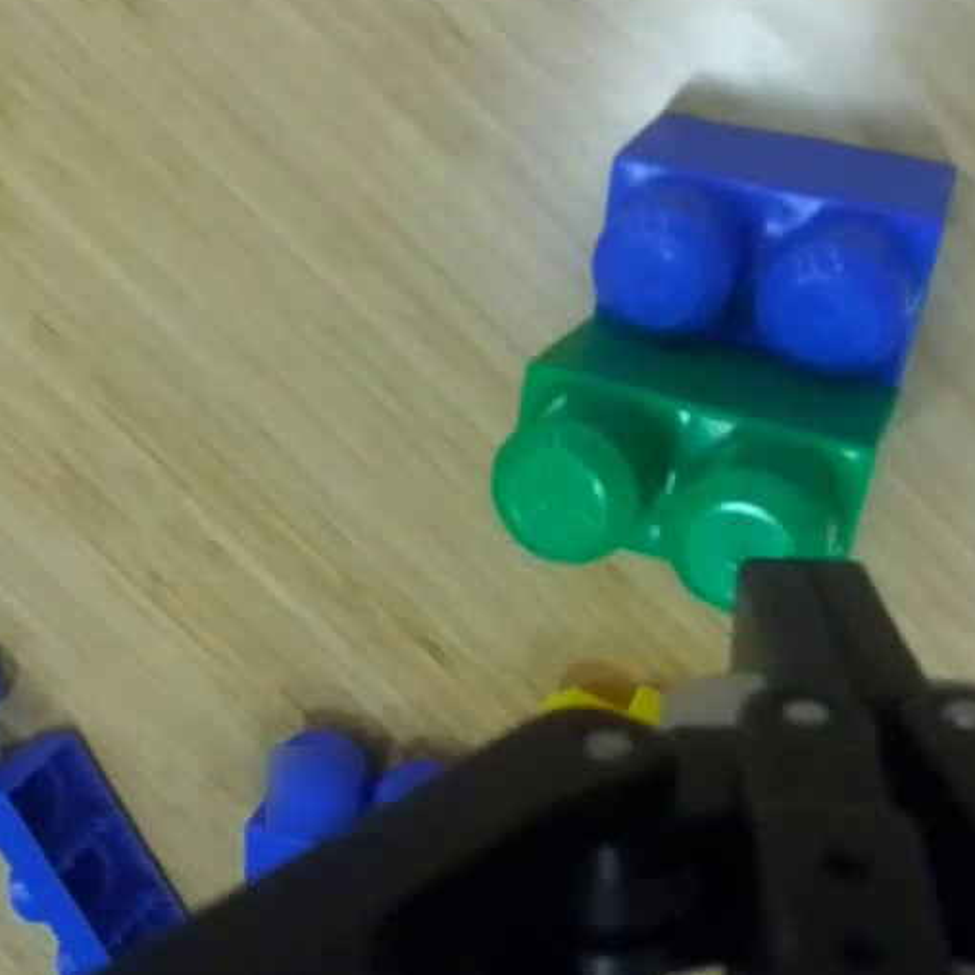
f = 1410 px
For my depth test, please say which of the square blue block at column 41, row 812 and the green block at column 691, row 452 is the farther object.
the square blue block
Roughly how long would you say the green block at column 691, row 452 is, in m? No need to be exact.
0.06 meters
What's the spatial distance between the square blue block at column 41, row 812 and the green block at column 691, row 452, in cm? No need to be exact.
28 centimeters
